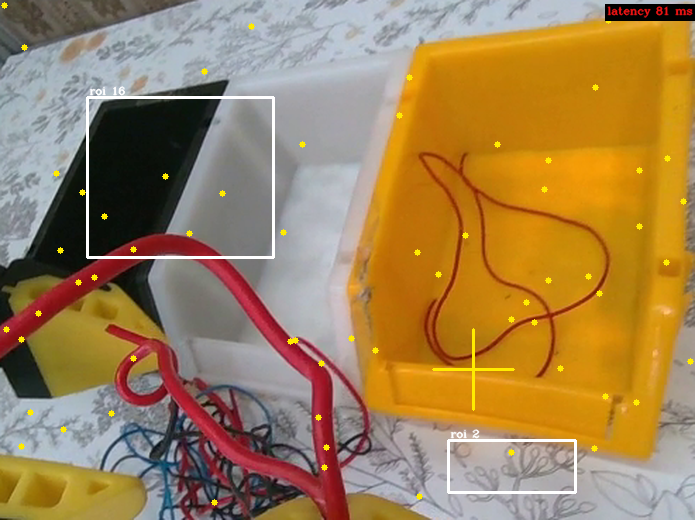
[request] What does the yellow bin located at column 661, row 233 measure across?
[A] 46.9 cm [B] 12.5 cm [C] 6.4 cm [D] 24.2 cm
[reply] B
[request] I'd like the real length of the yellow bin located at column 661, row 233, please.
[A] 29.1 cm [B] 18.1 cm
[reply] B
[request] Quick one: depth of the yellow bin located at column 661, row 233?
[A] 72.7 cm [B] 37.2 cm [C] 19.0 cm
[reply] C
